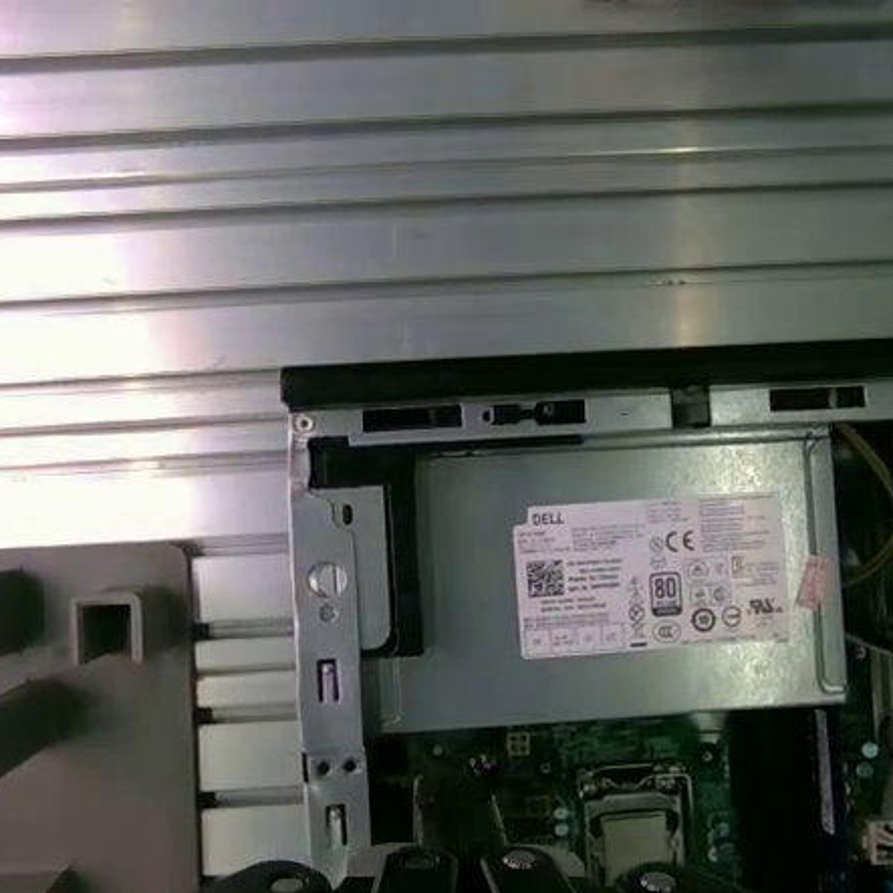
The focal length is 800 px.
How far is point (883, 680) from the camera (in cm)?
37.7
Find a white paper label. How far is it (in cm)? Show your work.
Location: (619, 575)
Opposite edges: (516, 584), (784, 566)
Apparent span = sqrt((784 - 516)^2 + (584 - 566)^2) = 269 px
Physical span ≈ 7.7 cm
Distance from the camera = focal length * physical span / apparent span = 800 * 7.7 / 269 = 22.9 cm
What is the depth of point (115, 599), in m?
0.334
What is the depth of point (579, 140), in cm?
38.9
